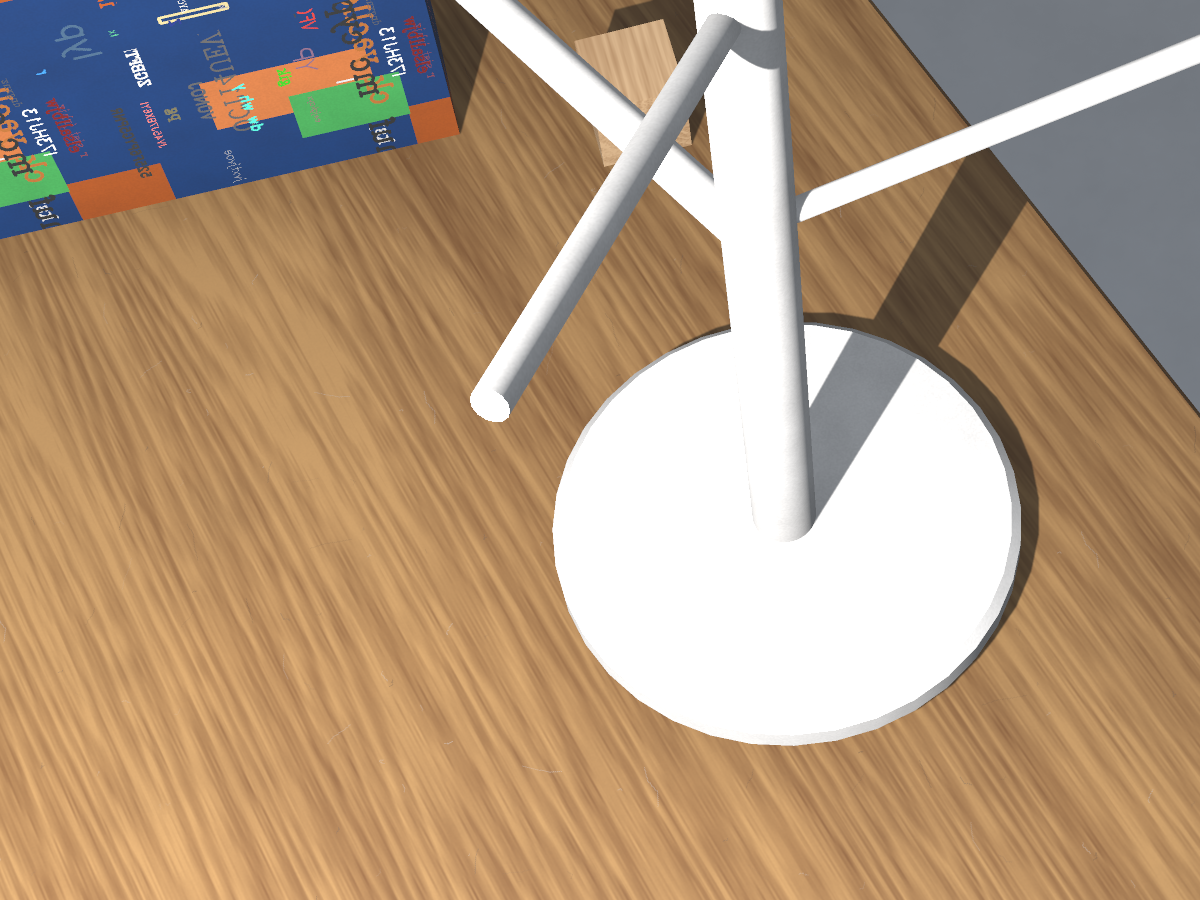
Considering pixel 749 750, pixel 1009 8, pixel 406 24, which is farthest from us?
pixel 1009 8

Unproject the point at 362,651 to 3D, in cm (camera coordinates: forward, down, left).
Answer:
(75.7, 6.4, 7.5)

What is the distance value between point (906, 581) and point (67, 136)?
32.1 cm

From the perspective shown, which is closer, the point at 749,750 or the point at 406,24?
the point at 749,750

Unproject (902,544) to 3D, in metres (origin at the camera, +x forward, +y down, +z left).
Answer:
(0.739, 0.029, -0.093)

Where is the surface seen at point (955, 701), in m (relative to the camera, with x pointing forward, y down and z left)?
(0.726, 0.076, -0.108)

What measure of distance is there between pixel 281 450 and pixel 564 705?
0.445ft

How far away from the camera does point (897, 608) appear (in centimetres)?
72.9

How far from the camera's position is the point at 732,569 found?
2.432ft

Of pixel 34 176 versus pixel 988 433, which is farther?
pixel 34 176

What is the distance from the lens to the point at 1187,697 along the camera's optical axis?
2.359 ft

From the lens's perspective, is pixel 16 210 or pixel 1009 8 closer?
pixel 16 210

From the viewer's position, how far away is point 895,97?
0.841 metres

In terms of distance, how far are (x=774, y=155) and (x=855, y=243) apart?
0.243 meters

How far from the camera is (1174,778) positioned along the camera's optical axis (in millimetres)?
707

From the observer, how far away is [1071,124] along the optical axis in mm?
1875

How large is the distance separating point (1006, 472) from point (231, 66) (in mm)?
288

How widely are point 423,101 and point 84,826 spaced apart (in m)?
0.274

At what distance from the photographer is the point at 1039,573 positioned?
2.443 feet

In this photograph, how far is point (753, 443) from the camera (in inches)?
27.39

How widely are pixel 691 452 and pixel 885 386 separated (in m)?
0.066

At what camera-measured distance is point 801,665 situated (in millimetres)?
723

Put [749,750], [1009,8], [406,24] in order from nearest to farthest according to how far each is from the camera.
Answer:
[749,750]
[406,24]
[1009,8]
